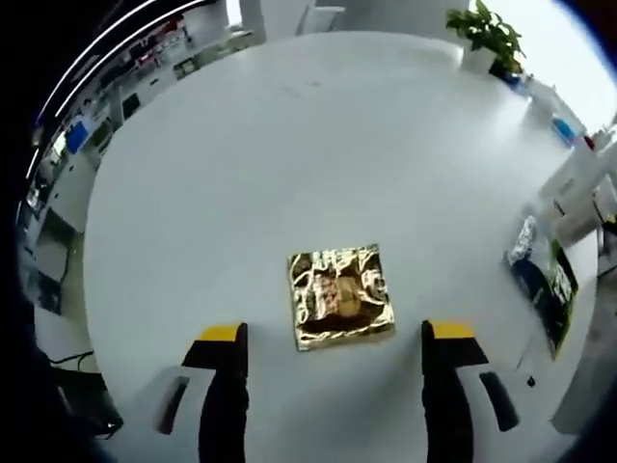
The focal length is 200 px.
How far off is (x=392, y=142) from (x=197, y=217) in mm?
206

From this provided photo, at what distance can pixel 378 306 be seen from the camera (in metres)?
0.126

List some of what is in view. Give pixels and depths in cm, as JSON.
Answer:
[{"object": "gold packet", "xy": [339, 296], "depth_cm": 12.9}]

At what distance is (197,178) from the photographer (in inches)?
6.96

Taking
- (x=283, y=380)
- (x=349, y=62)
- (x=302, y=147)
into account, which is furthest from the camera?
(x=349, y=62)

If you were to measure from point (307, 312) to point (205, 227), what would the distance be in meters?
0.111

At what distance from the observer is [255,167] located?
7.00 inches

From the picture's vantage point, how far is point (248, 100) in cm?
24.2

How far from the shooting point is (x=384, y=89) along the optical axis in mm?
249

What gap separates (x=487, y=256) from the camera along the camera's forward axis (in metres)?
0.137

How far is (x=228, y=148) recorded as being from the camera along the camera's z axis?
0.194 meters

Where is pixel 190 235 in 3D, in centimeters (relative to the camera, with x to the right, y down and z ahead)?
(-12.1, -0.1, 15.0)

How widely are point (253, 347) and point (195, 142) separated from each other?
25.3 cm

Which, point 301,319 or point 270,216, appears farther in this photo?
point 270,216

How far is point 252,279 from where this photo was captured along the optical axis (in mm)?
135

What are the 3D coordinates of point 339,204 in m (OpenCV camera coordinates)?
(0.009, -0.026, 0.158)

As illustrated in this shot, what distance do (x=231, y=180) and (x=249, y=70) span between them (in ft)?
1.183

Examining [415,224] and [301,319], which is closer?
[301,319]
